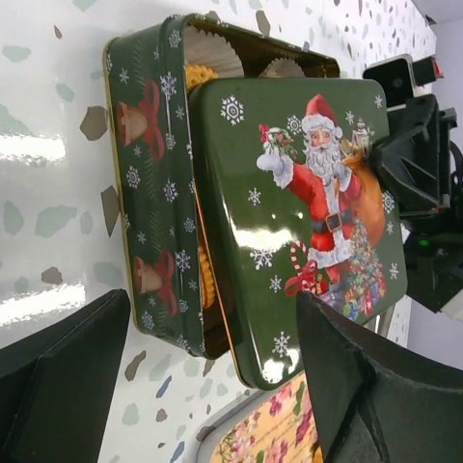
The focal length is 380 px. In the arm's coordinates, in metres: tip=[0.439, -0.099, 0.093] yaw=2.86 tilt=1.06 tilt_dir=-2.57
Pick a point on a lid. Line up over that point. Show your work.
Lid: pixel (295, 222)
Going straight down, the gripper lands at: (96, 267)
Gap right in the image ≈ 0.076 m
Gap up in the image ≈ 0.024 m
Image right, in the arm's axes = (cos(yaw), sin(yaw)) = (cos(2.86), sin(2.86)) = (-0.961, 0.278)
Image up, in the arm's axes = (-sin(yaw), cos(yaw)) = (-0.278, -0.961)
Move = gap right × image right + gap up × image up = 0.076 × (-0.961, 0.278) + 0.024 × (-0.278, -0.961) = (-0.080, -0.002) m
New position = tip + move = (0.439, -0.099) + (-0.080, -0.002) = (0.359, -0.101) m
Length of the move = √((-0.080)² + (-0.002)²) = 0.080 m
Already lined up (within 0.02 m)? 0.080 ≥ 0.02, so no
